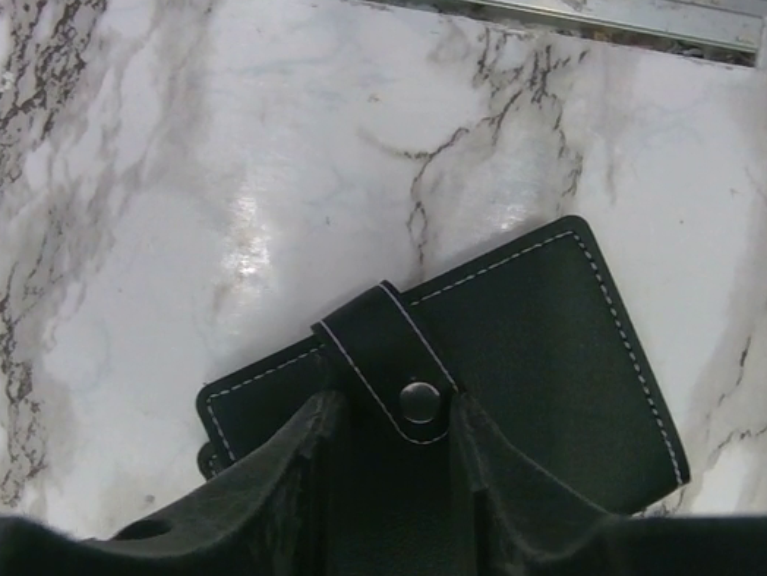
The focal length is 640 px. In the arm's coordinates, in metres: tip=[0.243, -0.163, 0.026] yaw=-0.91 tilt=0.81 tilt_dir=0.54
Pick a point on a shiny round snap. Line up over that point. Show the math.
Shiny round snap: at (419, 396)
Going straight down, the gripper lands at: (397, 406)
Gap right in the picture ≈ 0.005 m
Gap up in the picture ≈ 0.002 m
Picture right, in the arm's axes = (cos(yaw), sin(yaw)) = (cos(-0.91), sin(-0.91)) = (0.614, -0.790)
Picture up, in the arm's axes = (-sin(yaw), cos(yaw)) = (0.790, 0.614)
Move = gap right * picture right + gap up * picture up = 0.005 * (0.614, -0.790) + 0.002 * (0.790, 0.614) = (0.005, -0.003) m
Goal = tip + move = (0.243, -0.163) + (0.005, -0.003) = (0.248, -0.166) m
Length of the move = sqrt(0.005^2 + (-0.003)^2) = 0.006 m
Lined up already (within 0.02 m)? 0.006 < 0.02, so yes
